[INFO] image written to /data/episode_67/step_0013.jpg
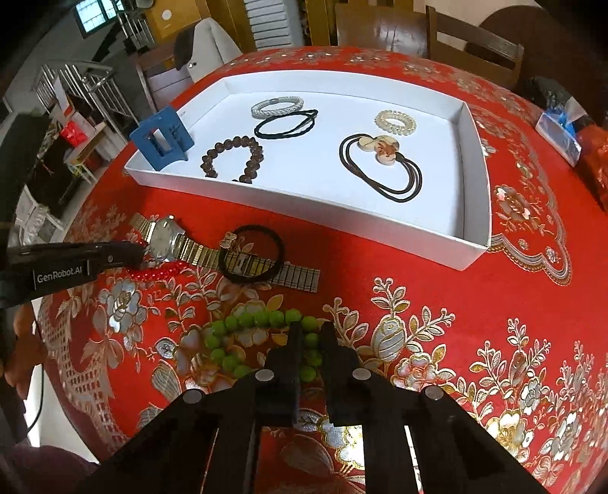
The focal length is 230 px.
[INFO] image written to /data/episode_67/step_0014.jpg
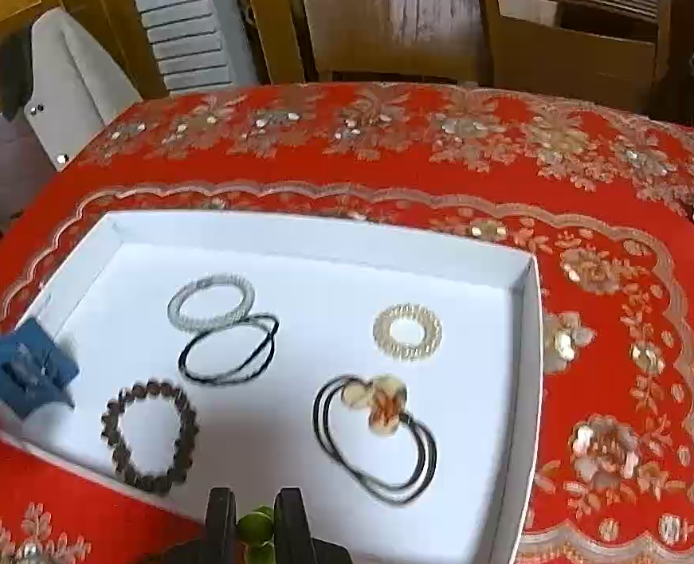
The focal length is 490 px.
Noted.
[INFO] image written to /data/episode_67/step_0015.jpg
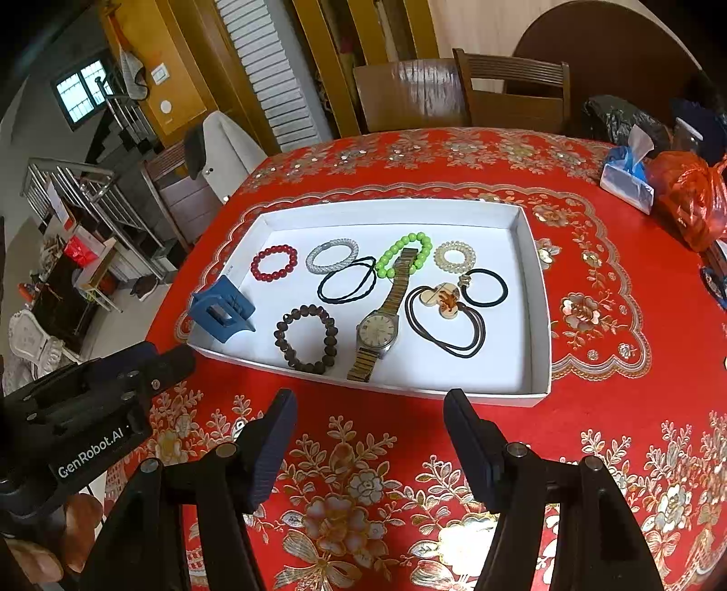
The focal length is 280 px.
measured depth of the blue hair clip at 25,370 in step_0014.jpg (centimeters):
25.6
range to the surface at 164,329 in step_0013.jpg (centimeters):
14.1
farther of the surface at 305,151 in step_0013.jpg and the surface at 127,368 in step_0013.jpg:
surface at 305,151 in step_0013.jpg
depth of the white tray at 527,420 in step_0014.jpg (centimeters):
23.8
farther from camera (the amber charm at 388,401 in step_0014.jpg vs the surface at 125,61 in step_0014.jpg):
surface at 125,61 in step_0014.jpg
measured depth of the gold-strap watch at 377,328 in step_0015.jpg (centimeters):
24.4
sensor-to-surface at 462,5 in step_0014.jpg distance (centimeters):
83.1
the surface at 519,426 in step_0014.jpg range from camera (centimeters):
24.7
